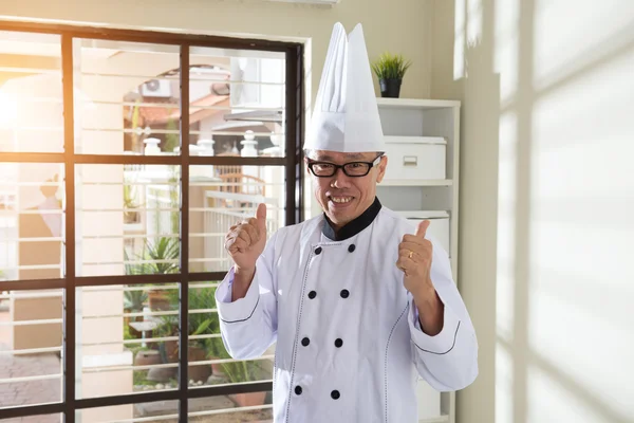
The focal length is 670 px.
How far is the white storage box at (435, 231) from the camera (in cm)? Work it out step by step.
Endpoints: (396, 211), (449, 256)
True size: about 28.0 cm
Size in the image = sqrt((449 - 396)^2 + (256 - 211)^2) = 70 px
Distance = focal length * true size / size in the image = 670 * 28.0 / 70 = 268.0 cm
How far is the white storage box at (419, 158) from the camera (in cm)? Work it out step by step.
Endpoints: (386, 154), (446, 154)
True size: about 24.1 cm
Size in the image = 446 - 386 = 60 px
Distance = focal length * true size / size in the image = 670 * 24.1 / 60 = 269.1 cm
